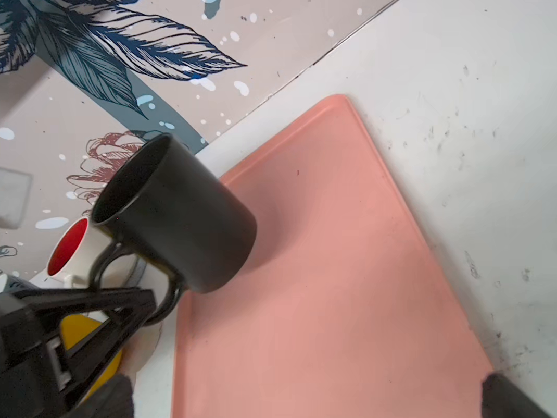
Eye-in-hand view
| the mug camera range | 24.8 centimetres |
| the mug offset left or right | left 8.6 centimetres |
